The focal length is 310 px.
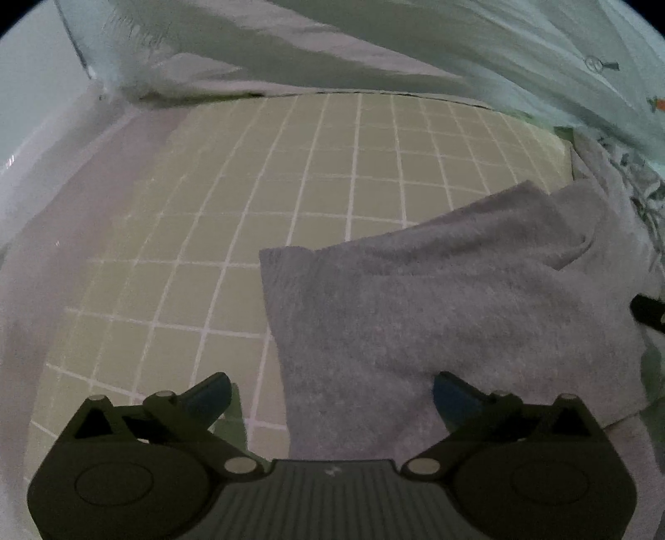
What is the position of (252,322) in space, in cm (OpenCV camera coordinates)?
(-4.4, 1.7, 16.9)

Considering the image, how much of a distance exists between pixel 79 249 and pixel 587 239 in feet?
1.398

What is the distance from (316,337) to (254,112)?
0.916ft

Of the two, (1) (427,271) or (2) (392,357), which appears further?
(1) (427,271)

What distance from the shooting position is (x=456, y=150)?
25.6 cm

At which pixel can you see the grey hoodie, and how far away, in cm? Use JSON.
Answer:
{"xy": [449, 308], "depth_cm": 16.1}

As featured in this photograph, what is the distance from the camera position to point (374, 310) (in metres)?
0.165

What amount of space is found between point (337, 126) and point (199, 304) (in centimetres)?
21.8

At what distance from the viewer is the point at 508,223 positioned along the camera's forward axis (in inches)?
7.20

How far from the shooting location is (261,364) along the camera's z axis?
15.7 centimetres

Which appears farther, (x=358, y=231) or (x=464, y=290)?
(x=358, y=231)

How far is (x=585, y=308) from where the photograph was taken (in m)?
0.145

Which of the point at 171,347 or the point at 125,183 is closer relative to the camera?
the point at 171,347

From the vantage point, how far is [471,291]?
0.167 metres

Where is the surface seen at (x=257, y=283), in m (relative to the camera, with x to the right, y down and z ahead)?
(-0.043, -0.005, 0.182)

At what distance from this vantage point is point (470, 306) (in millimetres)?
159

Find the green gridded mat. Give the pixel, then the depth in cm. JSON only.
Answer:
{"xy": [291, 200], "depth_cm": 21.9}

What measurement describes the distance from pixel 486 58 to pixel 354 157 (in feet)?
0.787

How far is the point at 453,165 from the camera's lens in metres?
0.242
